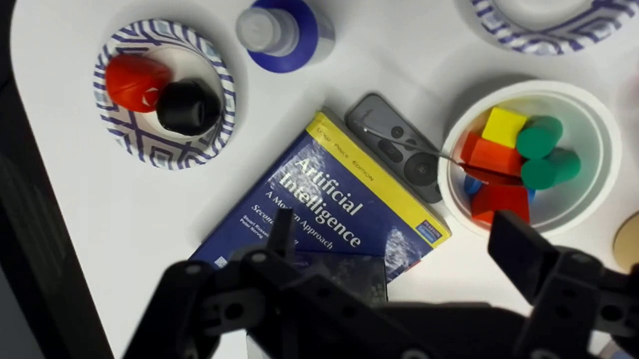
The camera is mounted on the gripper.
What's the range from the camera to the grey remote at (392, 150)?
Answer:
392 mm
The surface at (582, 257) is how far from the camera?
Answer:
115 mm
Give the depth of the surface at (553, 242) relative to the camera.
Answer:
414 mm
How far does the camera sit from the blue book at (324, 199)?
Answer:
381 mm
